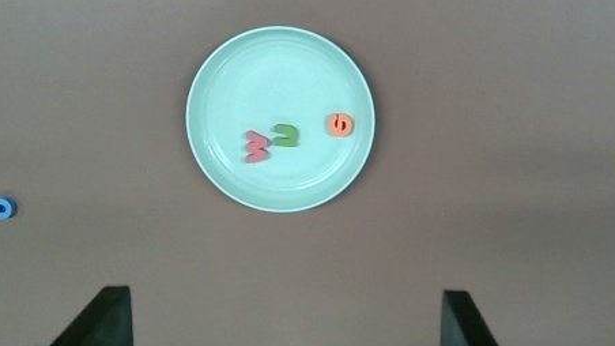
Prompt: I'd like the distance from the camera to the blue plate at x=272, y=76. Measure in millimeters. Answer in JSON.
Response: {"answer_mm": 565}

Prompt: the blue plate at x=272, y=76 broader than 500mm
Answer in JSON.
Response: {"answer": false}

